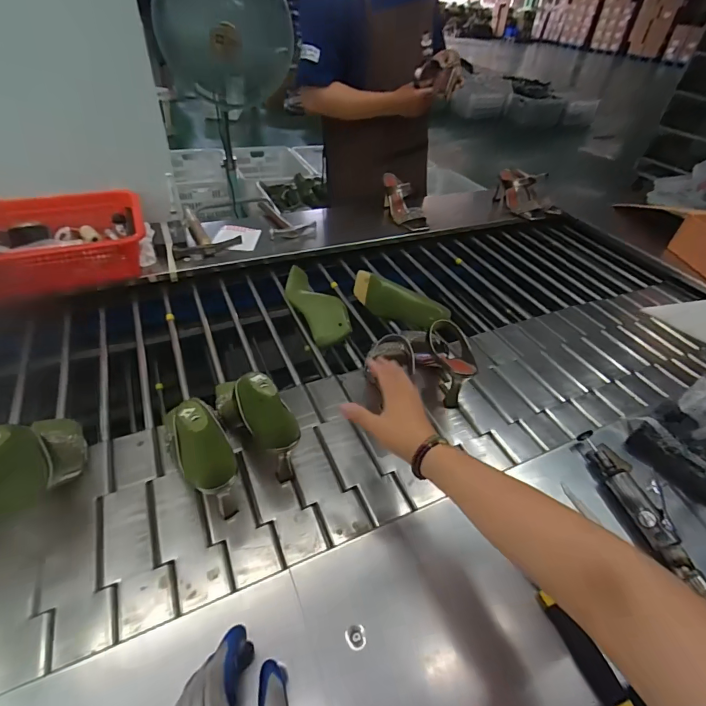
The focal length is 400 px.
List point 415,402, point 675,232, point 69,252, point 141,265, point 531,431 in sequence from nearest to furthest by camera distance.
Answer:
point 415,402, point 531,431, point 69,252, point 141,265, point 675,232

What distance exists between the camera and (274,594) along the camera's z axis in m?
0.448

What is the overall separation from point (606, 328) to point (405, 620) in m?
0.836

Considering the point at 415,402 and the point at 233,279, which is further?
the point at 233,279

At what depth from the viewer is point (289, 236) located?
110.7cm

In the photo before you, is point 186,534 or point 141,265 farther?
point 141,265

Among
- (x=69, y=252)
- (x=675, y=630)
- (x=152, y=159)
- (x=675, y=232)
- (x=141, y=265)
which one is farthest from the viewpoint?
(x=675, y=232)

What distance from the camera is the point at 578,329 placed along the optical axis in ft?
3.176

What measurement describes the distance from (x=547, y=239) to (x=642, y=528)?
112.6 centimetres

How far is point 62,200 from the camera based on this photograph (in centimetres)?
97.6

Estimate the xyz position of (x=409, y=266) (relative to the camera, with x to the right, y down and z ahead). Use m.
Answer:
(0.161, -0.244, 1.132)

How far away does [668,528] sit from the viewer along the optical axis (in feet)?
1.652

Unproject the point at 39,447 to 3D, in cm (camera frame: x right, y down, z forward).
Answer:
(-39.0, 11.8, 49.8)

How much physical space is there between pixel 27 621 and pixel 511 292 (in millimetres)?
1122

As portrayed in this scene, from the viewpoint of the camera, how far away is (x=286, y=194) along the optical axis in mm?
2540

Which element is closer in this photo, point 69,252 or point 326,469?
point 326,469

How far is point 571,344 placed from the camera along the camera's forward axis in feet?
3.008

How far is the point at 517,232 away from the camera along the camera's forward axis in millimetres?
1451

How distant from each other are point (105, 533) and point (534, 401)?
0.737m

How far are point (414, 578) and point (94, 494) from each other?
1.479 ft

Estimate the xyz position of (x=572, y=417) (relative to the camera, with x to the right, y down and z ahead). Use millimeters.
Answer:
(402, 118, 734)

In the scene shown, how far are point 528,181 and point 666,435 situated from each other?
1.050 meters

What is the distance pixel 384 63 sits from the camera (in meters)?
1.135
